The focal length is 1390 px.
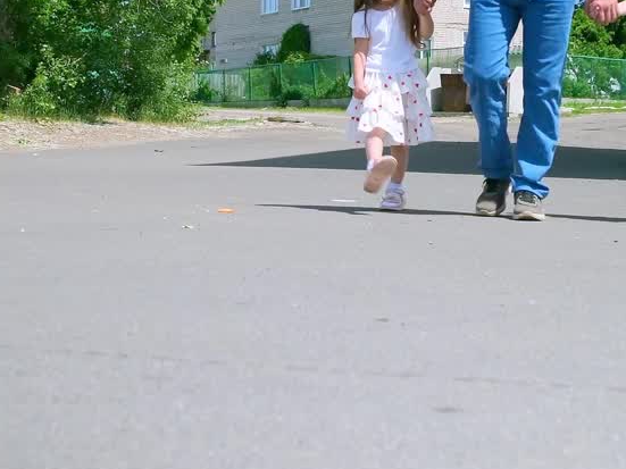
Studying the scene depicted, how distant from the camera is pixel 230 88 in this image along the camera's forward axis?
197ft

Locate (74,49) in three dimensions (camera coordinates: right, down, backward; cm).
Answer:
(-426, -331, -2459)

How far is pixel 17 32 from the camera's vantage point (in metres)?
24.7

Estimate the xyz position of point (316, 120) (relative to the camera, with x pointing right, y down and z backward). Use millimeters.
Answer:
(79, -2694, -32901)

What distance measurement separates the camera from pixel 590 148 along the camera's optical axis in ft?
68.3

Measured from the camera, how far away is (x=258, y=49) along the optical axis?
68.5 metres

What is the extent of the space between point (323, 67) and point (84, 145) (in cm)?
3520

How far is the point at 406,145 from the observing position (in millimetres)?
7719

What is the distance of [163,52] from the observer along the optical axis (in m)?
25.3

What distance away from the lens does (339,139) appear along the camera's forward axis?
77.5 ft

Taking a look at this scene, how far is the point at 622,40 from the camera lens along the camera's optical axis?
6707 centimetres

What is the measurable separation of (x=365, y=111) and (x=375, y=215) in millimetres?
582

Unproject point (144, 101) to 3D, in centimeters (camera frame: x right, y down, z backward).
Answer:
(-312, -247, -2564)

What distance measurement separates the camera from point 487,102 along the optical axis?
698 centimetres
